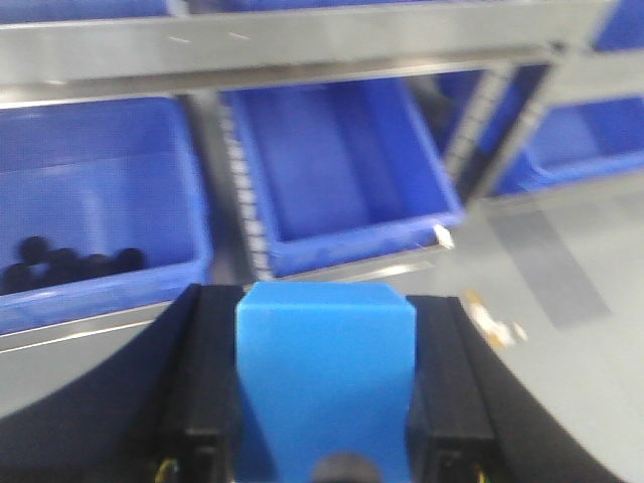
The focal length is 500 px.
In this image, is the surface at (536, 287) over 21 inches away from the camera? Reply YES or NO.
YES
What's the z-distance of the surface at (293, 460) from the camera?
Its depth is about 0.096 meters.
